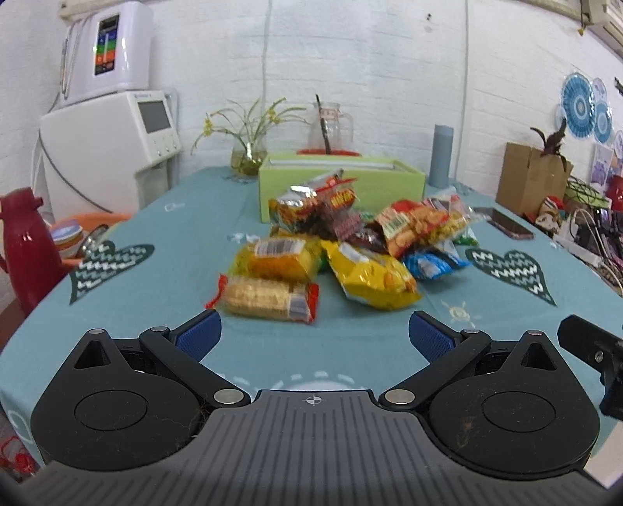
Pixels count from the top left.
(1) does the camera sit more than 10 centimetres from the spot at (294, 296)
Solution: yep
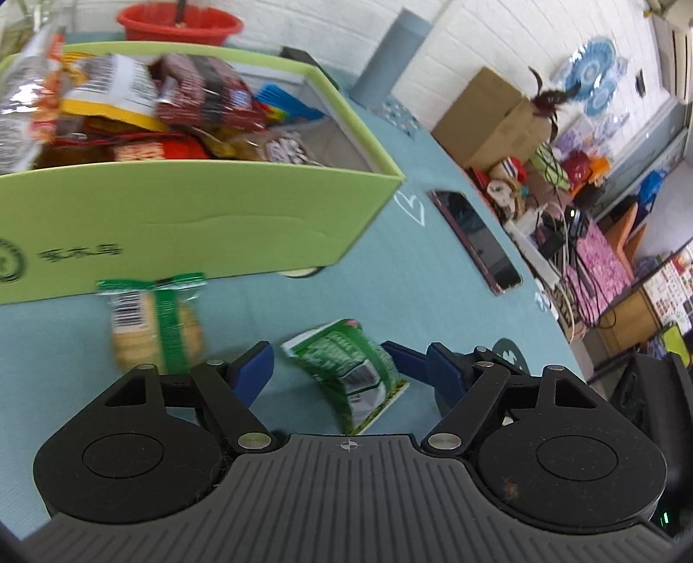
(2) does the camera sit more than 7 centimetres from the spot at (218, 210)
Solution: yep
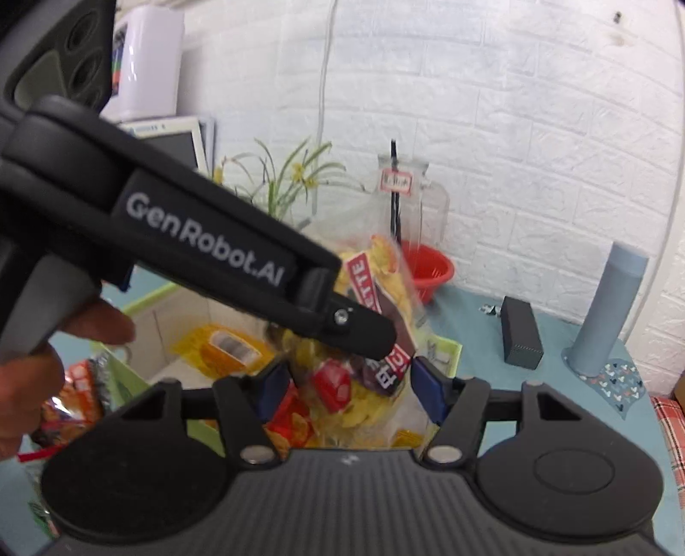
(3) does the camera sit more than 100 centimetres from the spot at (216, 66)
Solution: nope
